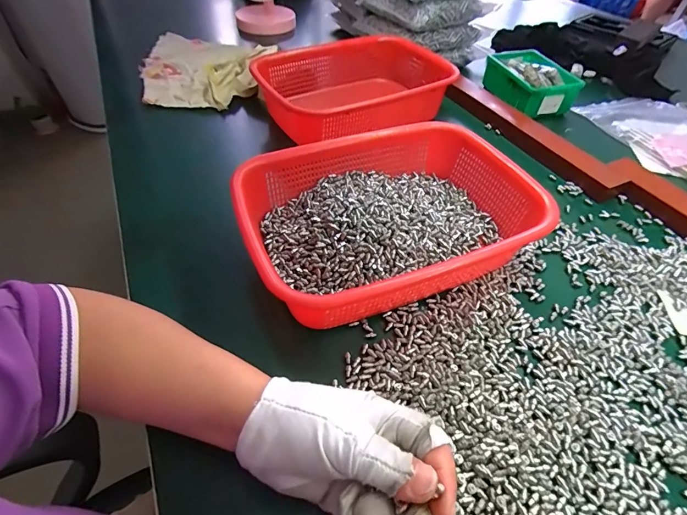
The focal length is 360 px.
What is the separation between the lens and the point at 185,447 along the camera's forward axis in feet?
0.866

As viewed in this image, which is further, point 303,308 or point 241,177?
point 241,177

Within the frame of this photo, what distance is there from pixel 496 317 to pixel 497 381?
0.203 feet

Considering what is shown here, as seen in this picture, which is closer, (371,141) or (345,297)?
(345,297)

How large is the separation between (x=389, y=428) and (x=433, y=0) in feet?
2.251

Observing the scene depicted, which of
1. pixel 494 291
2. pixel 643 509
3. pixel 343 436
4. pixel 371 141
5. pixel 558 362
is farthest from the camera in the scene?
pixel 371 141

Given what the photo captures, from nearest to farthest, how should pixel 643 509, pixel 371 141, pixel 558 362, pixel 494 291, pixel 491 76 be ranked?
pixel 643 509 → pixel 558 362 → pixel 494 291 → pixel 371 141 → pixel 491 76

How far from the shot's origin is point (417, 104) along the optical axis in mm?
527

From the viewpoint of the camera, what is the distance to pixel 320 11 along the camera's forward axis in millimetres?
1219

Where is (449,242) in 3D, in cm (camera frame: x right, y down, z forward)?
(11.2, -1.5, 38.4)

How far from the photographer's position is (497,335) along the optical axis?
1.076 feet

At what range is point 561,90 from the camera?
1.862ft

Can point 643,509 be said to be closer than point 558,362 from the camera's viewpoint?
Yes

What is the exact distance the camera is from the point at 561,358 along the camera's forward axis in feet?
1.027

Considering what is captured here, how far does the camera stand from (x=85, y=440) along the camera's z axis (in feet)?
1.388

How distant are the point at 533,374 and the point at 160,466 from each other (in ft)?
0.973

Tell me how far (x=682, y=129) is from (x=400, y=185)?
19.15 inches

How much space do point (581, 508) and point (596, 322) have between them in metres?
0.163

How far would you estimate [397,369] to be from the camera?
304mm

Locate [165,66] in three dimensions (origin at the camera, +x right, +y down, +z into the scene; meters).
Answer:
(-0.331, -0.356, 0.675)

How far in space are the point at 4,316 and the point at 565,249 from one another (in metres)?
0.494

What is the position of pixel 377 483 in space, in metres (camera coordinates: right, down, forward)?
(0.017, 0.114, 0.183)

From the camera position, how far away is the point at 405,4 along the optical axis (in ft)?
2.051
